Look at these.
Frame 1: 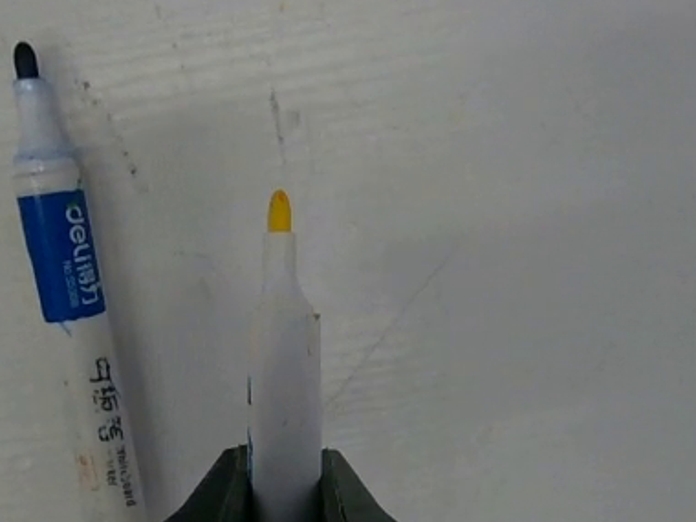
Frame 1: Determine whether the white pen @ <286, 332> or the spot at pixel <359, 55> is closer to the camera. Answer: Pretty sure it's the white pen @ <286, 332>.
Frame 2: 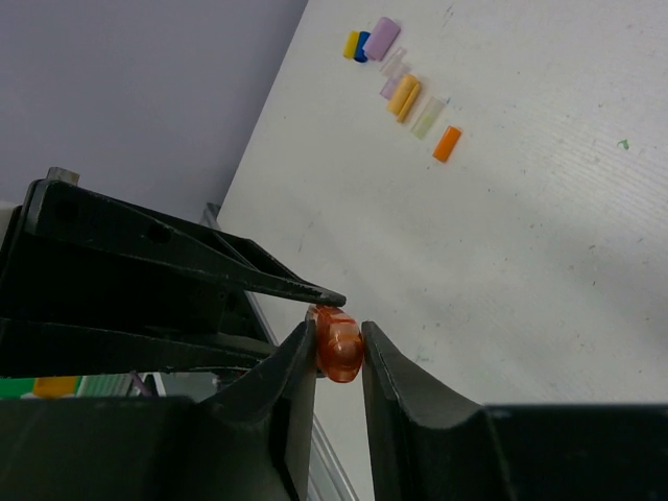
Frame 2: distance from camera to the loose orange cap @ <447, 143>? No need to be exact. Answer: Roughly 0.37 m from the viewpoint.
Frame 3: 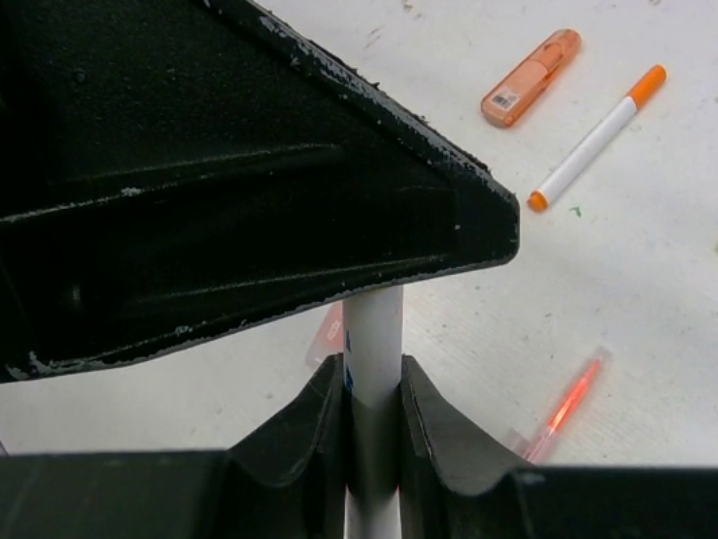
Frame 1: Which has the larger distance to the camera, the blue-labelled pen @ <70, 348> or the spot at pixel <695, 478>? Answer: The spot at pixel <695, 478> is more distant.
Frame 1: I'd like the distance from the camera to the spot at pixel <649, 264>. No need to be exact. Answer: Looks like 0.20 m.
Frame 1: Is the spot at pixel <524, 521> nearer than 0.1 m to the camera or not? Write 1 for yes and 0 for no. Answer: 0
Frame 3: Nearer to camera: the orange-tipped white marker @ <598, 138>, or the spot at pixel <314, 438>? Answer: The spot at pixel <314, 438> is nearer.
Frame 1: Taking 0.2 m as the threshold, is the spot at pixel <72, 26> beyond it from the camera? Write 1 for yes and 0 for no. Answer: 0
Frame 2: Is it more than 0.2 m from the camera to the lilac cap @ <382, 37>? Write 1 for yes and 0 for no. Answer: 1
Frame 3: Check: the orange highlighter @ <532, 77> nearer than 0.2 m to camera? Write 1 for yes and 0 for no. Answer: 0
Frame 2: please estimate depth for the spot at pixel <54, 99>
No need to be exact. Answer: The depth is 0.57 m.
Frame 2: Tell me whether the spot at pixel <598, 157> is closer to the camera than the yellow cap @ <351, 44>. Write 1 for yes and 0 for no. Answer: 1
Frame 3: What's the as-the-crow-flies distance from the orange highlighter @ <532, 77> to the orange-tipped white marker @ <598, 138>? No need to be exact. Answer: About 0.06 m apart.
